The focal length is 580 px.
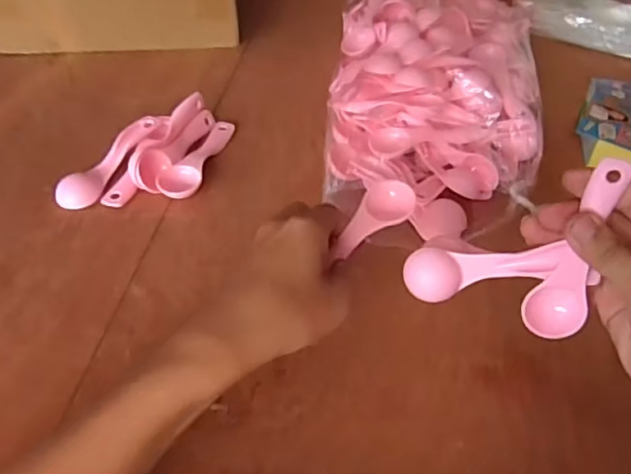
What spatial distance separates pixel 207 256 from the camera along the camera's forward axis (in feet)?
1.527

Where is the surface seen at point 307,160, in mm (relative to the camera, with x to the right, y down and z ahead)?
(-5, -71, 540)

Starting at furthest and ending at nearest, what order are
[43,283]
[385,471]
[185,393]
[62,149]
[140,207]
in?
[62,149] > [140,207] > [43,283] > [385,471] > [185,393]

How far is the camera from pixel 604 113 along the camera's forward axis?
0.523 metres

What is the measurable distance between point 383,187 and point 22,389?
268 millimetres

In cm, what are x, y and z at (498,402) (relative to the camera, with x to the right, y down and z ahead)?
(12.1, 10.9, 37.0)

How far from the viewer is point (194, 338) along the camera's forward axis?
0.934 feet

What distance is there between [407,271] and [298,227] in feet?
0.243

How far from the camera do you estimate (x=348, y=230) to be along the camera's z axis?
1.271ft

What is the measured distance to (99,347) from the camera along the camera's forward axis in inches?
15.83

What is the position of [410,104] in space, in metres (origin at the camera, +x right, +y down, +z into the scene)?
(0.086, -0.118, 0.510)

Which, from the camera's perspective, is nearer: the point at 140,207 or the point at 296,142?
the point at 140,207

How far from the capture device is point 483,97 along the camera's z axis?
1.572 feet

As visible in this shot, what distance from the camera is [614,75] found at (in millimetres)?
666

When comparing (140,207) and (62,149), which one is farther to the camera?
(62,149)

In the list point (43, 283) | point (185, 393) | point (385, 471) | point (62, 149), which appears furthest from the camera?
point (62, 149)

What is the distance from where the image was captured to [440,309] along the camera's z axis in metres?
0.420

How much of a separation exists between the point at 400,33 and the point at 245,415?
1.300ft

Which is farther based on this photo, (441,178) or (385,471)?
(441,178)

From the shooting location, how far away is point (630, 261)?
0.935 ft

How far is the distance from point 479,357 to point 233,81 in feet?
1.364

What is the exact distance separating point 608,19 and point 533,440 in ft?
1.969

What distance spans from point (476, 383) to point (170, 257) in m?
0.248
